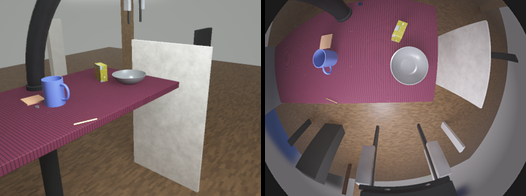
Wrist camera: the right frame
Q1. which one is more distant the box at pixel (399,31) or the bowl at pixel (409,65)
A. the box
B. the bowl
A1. B

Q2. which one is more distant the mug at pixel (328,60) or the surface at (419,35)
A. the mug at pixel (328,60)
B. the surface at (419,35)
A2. B

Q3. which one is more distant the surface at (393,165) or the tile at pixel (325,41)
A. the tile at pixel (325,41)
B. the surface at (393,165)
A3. B

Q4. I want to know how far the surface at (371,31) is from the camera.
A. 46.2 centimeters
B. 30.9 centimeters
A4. B

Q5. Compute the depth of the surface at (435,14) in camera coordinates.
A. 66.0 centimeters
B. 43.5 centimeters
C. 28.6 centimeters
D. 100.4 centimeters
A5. C

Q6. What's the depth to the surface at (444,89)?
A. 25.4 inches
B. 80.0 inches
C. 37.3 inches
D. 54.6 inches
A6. D

